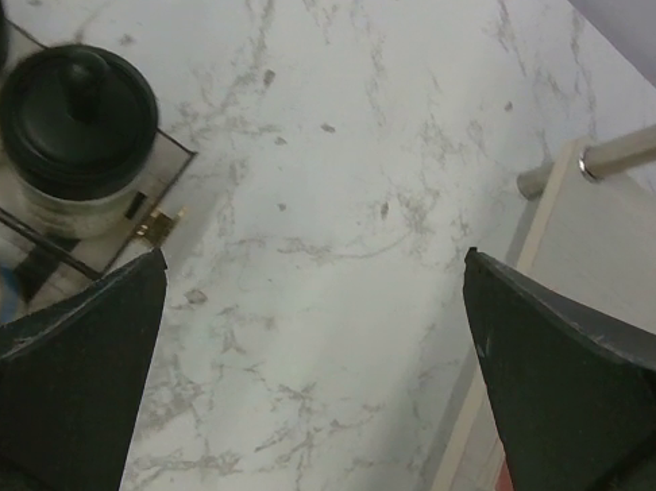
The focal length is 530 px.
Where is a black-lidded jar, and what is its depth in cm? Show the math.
Location: (77, 108)
Edge pixels: (9, 163), (157, 114)
Size in pixels = sqrt((157 - 9)^2 + (163 - 114)^2) = 156 px
True size ≈ 6.0 cm
Depth = focal length * true size / size in pixels = 530 * 6.0 / 156 = 20.4 cm
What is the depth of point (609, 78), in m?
0.552
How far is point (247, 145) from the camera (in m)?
0.362
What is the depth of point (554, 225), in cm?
37.2
